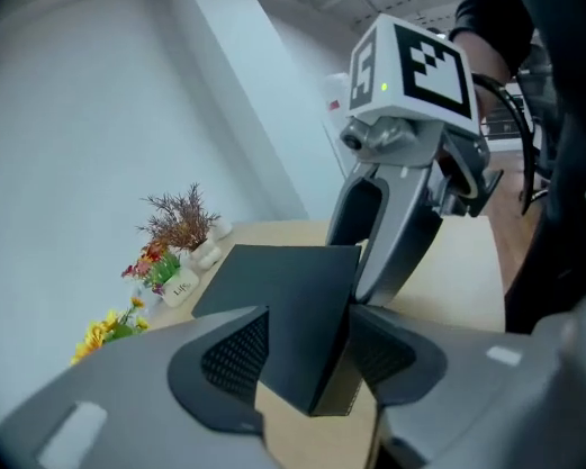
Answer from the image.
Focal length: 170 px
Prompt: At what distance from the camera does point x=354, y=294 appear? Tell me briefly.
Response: The camera's distance to point x=354, y=294 comes out to 113 millimeters.

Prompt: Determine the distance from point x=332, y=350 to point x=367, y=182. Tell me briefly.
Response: Point x=332, y=350 and point x=367, y=182 sit about 139 millimeters from each other.

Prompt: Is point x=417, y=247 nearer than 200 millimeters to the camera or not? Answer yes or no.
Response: yes

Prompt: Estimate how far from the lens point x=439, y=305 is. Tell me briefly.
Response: The picture puts point x=439, y=305 at a depth of 162 millimeters.

